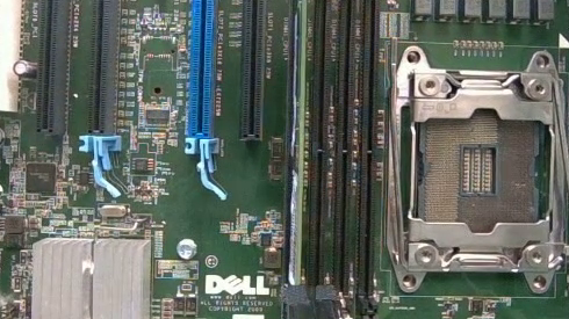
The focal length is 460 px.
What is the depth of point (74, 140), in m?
0.191
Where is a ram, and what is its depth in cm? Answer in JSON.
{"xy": [295, 136], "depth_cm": 18.9}
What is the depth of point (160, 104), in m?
0.192
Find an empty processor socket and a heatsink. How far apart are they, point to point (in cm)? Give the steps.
Empty processor socket: pixel (482, 166), depth ~ 19.3 cm
Heatsink: pixel (89, 294), depth ~ 18.2 cm
Difference across the image ~ 17.0 cm
Depth difference = 19.3 - 18.2 = 1.1 cm
Straight-line distance = sqrt(difference across the image**2 + depth difference**2) = sqrt(17.0**2 + 1.1**2) = 17.0 cm
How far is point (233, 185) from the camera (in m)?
0.192
